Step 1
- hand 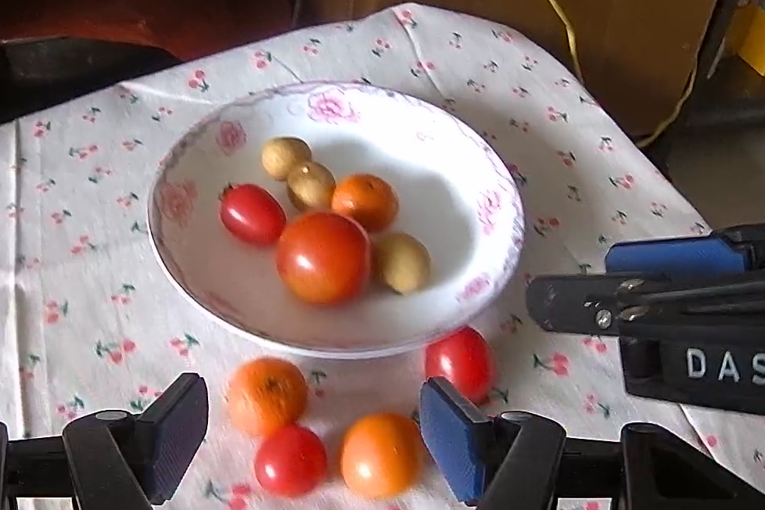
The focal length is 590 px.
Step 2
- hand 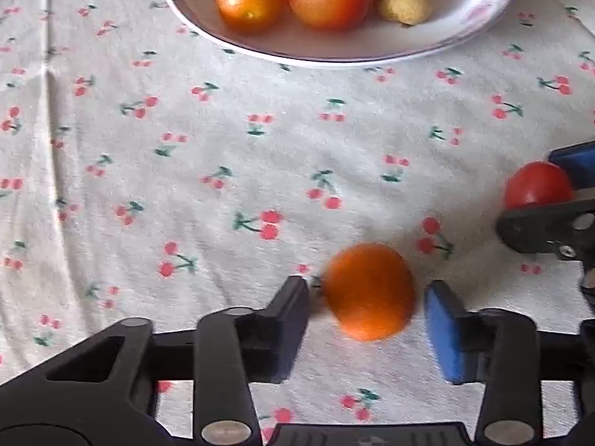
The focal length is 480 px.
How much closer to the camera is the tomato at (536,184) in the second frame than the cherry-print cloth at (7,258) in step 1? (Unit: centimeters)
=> 11.9 centimeters
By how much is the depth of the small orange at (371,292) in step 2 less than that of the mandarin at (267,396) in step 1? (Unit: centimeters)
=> 8.4 centimeters
